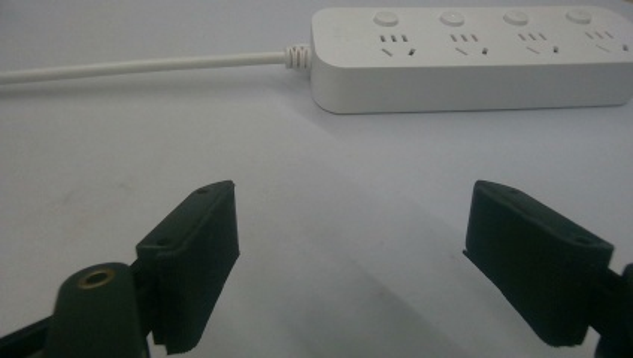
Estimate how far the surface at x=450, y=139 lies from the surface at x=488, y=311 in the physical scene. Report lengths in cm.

9.2 centimetres

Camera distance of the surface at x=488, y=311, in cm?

12.3 centimetres

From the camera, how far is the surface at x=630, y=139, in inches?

7.3 inches

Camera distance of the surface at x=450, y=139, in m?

0.179 metres

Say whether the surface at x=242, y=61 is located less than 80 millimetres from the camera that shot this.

no

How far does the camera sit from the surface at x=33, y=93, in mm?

189 millimetres

